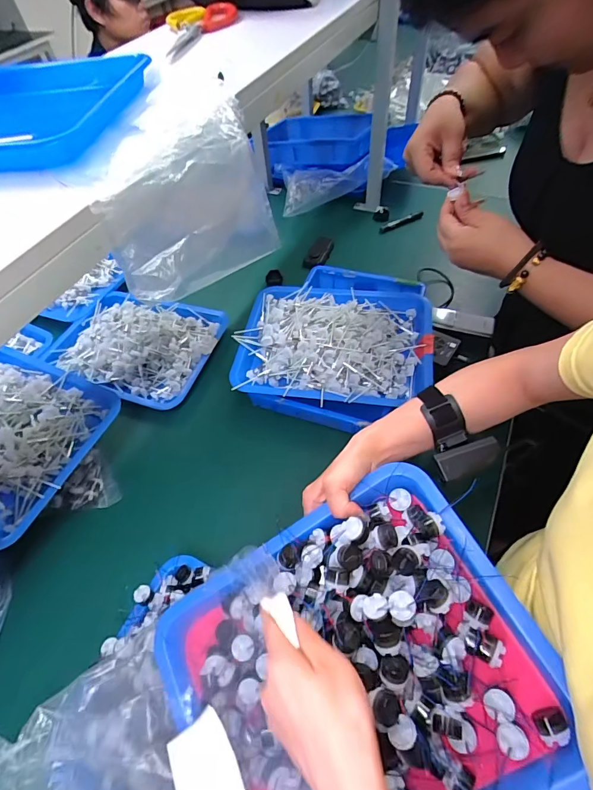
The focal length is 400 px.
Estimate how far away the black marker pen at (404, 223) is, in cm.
109.2
